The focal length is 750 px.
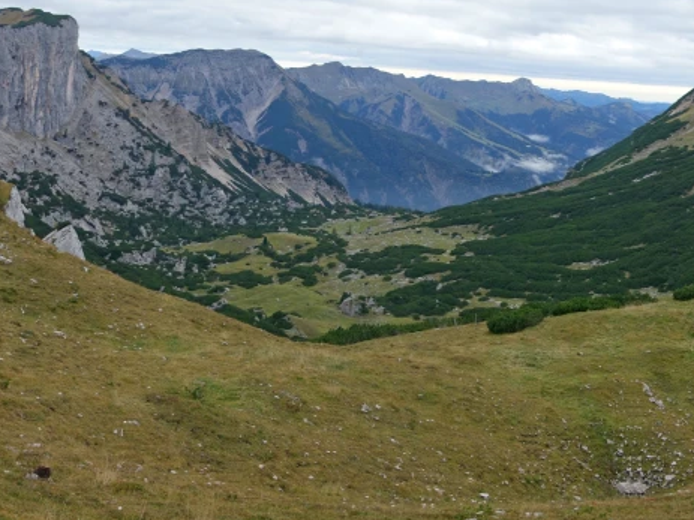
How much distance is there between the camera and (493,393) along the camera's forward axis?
34.2 meters

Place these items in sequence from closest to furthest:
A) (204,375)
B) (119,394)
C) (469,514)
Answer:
1. (469,514)
2. (119,394)
3. (204,375)

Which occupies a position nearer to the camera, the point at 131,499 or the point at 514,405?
the point at 131,499

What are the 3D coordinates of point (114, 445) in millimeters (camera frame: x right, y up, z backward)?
(-6701, -5368, -20997)

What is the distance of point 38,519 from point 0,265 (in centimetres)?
2345

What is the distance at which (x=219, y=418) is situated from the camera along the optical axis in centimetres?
2506

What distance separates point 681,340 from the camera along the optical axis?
40740 mm

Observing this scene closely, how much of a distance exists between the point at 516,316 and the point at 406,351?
347 inches

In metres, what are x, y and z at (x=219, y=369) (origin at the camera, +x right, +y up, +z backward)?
(-5.28, -4.51, -30.47)

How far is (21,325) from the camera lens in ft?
95.9

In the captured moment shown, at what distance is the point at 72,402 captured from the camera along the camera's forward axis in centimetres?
2285

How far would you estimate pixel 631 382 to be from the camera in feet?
119

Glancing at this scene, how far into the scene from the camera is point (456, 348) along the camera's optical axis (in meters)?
41.9

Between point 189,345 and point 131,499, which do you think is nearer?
point 131,499

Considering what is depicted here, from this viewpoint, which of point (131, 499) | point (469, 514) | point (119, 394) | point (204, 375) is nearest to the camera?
point (131, 499)

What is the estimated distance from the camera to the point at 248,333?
4181 cm

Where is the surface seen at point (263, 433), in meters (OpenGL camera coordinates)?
(-2.84, -5.79, -24.91)

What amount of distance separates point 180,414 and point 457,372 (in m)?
15.7

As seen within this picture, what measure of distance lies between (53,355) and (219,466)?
9.26 m

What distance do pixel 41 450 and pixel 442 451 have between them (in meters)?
14.6

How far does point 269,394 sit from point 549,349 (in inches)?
718

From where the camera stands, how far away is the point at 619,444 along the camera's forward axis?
31156 mm

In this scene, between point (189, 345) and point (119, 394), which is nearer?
point (119, 394)
